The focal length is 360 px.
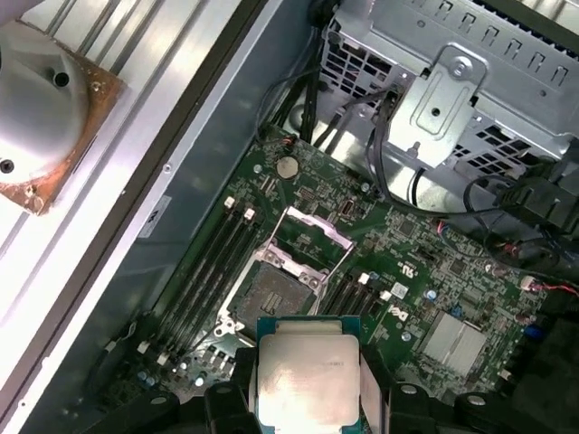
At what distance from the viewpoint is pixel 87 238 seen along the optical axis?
351mm

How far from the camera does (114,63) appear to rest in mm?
360

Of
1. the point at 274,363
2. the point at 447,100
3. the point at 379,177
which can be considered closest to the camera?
the point at 274,363

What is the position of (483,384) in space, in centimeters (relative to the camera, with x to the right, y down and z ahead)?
(17.7, 14.9, 32.2)

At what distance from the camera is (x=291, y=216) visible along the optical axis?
13.02 inches

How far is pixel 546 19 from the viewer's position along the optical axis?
0.838ft

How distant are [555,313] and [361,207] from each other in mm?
191

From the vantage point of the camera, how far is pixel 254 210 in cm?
32.9

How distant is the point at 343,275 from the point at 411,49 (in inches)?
7.51

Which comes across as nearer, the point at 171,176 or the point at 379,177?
the point at 171,176

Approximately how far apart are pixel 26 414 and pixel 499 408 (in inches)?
8.24

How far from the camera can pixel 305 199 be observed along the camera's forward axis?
33.2 cm

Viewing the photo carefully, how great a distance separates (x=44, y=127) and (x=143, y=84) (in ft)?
0.33

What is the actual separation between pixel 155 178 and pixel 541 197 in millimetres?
260

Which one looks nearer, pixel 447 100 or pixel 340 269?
pixel 447 100

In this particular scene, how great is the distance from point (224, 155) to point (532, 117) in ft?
0.74

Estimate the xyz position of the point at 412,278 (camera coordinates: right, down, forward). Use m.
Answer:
(0.115, 0.053, 0.328)

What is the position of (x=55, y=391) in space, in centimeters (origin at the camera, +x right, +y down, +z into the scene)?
(-15.0, 11.1, 22.9)

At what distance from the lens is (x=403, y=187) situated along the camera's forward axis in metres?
0.35

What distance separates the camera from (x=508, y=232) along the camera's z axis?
12.94 inches

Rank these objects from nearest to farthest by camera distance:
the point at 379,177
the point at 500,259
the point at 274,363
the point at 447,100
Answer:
the point at 274,363
the point at 447,100
the point at 379,177
the point at 500,259

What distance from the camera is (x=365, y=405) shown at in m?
0.14

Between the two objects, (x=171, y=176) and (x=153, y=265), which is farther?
(x=153, y=265)
